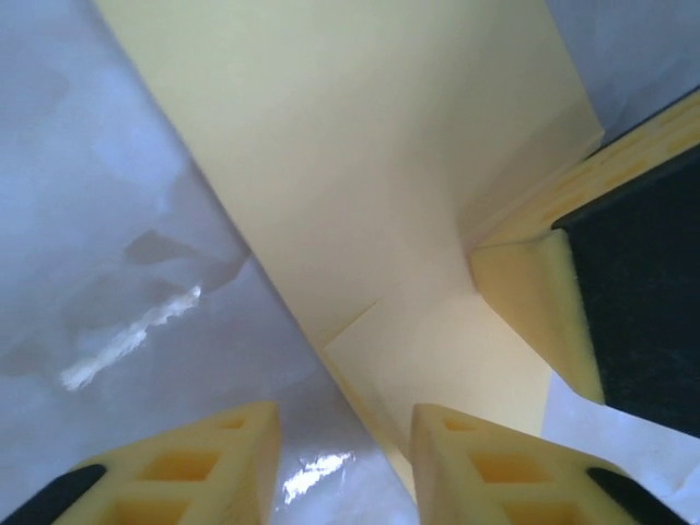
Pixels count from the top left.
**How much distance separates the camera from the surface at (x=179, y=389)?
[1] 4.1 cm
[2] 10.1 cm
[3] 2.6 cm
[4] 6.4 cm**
2

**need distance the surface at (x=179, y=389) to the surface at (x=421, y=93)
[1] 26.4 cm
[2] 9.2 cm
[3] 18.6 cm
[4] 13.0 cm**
2

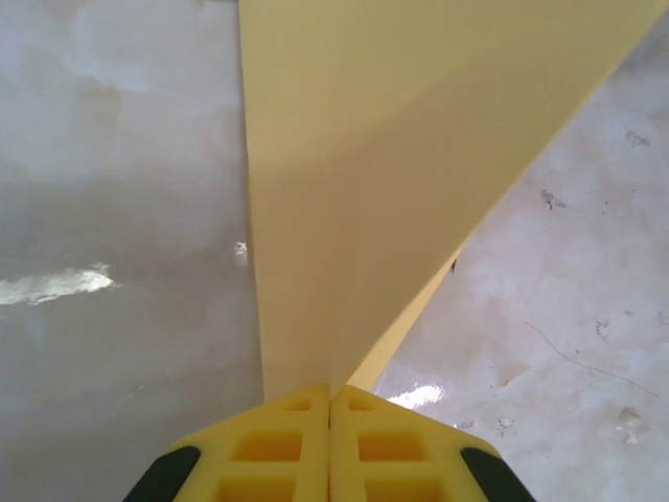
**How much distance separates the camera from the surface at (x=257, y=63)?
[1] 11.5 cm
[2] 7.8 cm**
1

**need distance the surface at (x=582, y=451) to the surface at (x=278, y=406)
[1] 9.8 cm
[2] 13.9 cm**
2

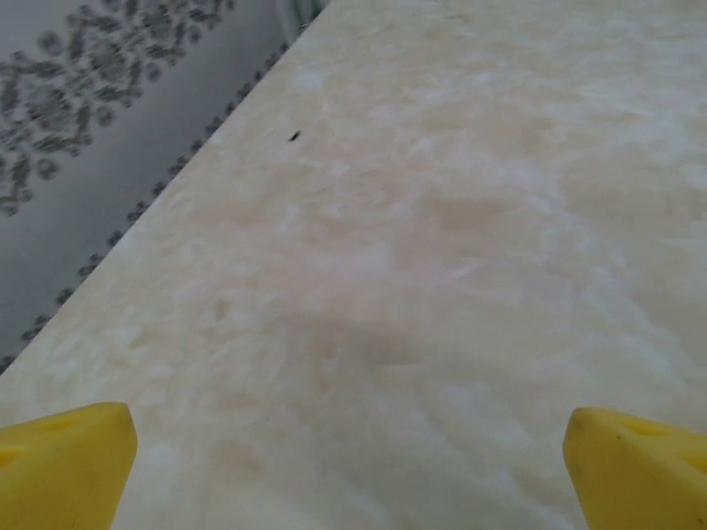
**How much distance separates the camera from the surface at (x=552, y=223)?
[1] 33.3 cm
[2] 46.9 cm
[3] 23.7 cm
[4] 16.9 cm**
3

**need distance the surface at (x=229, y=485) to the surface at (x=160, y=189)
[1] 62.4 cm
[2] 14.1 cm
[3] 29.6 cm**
3

